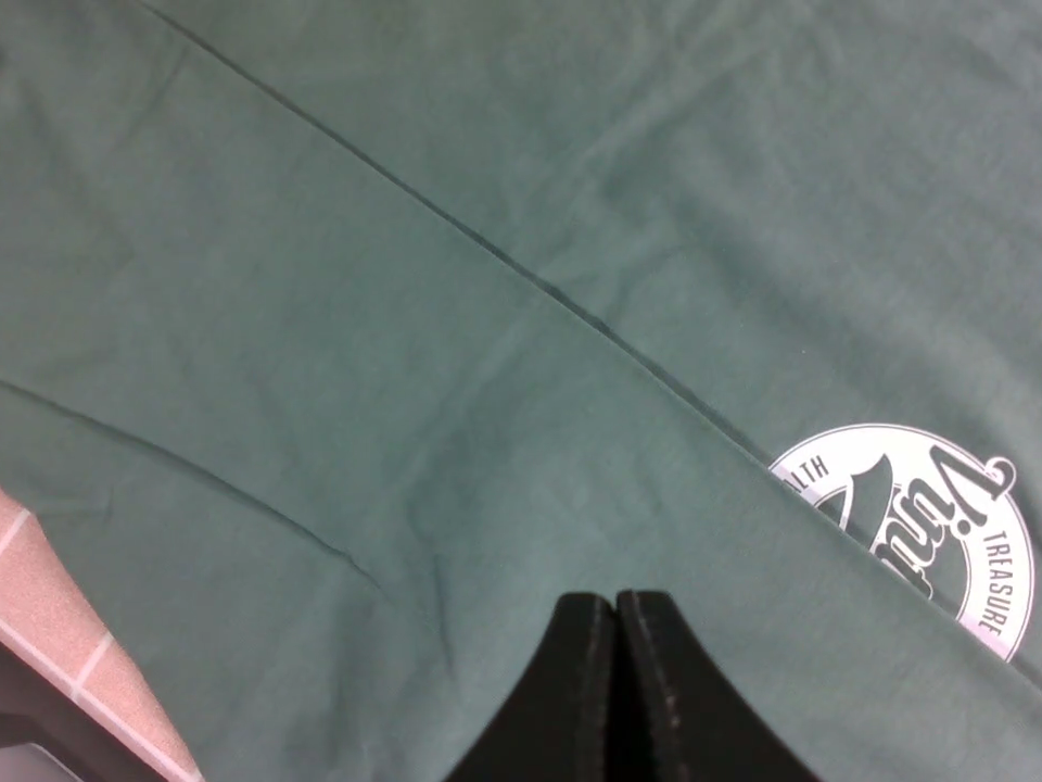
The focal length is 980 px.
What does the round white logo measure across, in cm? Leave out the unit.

4.0

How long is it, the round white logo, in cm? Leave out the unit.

6.7

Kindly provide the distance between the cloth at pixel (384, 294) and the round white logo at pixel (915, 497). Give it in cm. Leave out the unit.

17.3

